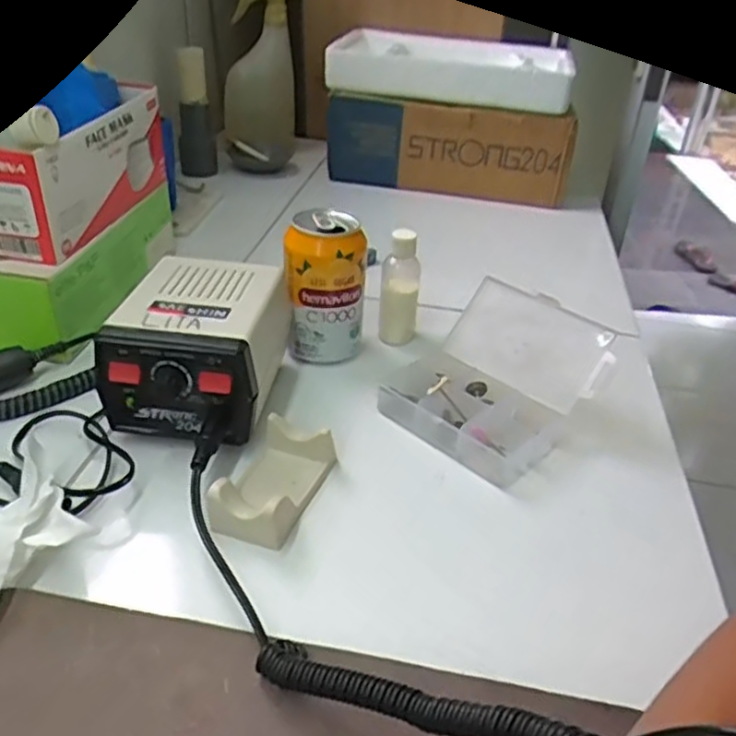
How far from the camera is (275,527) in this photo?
1.286 ft

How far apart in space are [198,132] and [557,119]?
43.8 centimetres

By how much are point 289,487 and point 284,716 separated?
149mm

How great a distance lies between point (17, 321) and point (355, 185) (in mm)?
487

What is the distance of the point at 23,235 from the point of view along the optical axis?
0.50 m

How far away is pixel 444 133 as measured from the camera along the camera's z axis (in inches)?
33.06

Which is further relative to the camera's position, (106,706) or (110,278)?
(110,278)

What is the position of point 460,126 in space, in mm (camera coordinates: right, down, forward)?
(111, -289, 828)

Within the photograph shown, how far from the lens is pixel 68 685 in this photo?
1.057 feet

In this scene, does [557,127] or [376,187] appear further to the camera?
[376,187]

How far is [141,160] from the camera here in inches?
23.81

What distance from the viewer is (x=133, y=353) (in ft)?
1.40

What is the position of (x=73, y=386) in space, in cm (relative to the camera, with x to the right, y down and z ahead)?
(-21.6, 1.4, 50.7)

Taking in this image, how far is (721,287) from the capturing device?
2.46 meters

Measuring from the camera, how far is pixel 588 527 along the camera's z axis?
437mm

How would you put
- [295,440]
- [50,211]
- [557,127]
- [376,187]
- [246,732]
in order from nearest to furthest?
[246,732] → [295,440] → [50,211] → [557,127] → [376,187]

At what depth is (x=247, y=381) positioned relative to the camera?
0.43 meters

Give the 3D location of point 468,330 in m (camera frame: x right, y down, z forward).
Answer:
(0.080, -0.030, 0.555)

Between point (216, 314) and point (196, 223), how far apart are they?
361 millimetres

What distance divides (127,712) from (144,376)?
19.8 cm

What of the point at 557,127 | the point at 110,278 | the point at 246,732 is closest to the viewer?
the point at 246,732

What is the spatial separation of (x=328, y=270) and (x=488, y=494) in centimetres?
19.7

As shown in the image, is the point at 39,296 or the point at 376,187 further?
the point at 376,187
